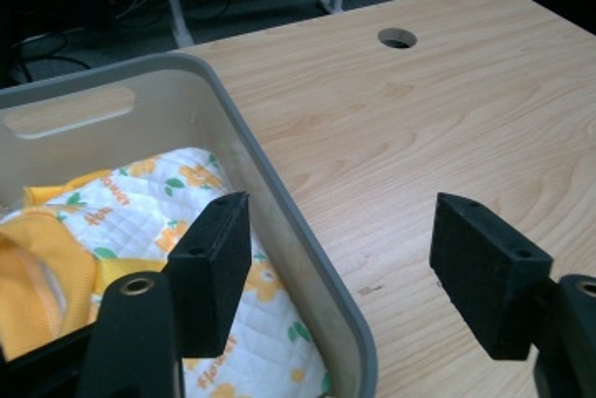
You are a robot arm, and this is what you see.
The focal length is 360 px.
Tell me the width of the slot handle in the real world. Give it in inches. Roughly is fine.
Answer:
~1 in
